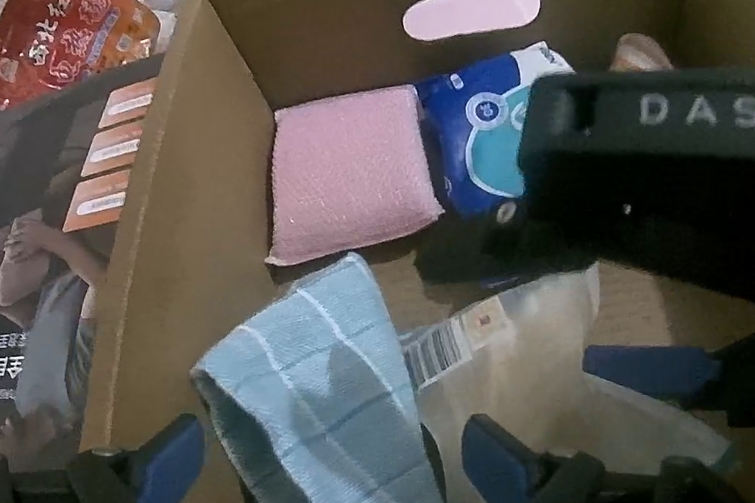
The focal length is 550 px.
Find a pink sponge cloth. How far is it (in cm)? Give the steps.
Location: (349, 168)
Opposite edges: (273, 189), (424, 155)
Size in pixels = √((424 - 273)² + (189 - 155)²) = 155 px
Physical size ≈ 8.2 cm
Depth = focal length × physical size / size in pixels = 550 × 8.2 / 155 = 29.1 cm
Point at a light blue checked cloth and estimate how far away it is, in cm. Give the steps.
Location: (309, 393)
Opposite edges: (247, 485), (417, 413)
Size in pixels = √((417 - 247)² + (485 - 413)²) = 185 px
Physical size ≈ 6.7 cm
Depth = focal length × physical size / size in pixels = 550 × 6.7 / 185 = 19.9 cm
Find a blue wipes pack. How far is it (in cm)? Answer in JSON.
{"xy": [476, 108], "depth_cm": 25.8}
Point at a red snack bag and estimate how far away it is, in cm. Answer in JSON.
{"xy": [63, 25], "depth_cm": 108.9}
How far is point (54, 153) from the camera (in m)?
0.501
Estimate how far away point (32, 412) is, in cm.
35.4
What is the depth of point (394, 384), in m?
0.195
